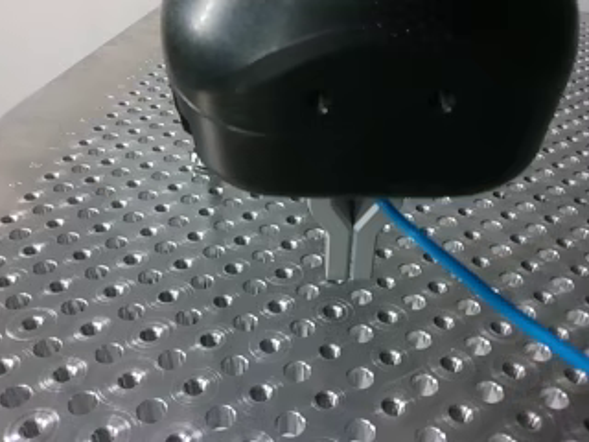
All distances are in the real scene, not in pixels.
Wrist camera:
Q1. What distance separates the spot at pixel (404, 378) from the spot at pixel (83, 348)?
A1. approximately 10.3 cm

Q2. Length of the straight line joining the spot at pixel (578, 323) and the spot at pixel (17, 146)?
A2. approximately 28.1 cm

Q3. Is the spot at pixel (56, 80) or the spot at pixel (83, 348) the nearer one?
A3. the spot at pixel (83, 348)

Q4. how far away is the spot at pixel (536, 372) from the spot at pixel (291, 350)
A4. approximately 8.0 cm

